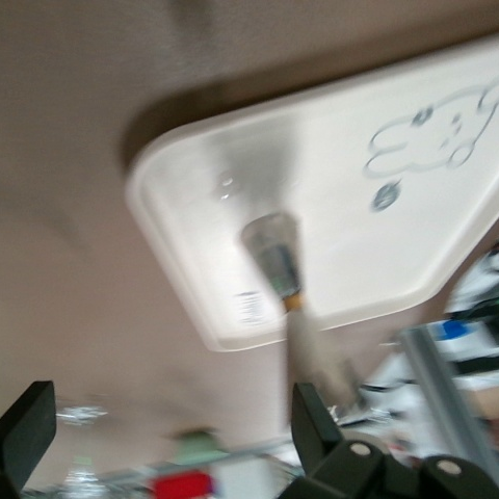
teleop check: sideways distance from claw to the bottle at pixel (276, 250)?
right 5.8 centimetres
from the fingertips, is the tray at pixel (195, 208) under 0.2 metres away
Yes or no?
yes
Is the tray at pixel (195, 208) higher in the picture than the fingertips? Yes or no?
yes
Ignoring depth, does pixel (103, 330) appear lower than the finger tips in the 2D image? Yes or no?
no
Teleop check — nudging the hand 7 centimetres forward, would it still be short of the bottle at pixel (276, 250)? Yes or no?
yes
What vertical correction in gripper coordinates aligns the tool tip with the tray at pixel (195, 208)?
up 8.2 centimetres
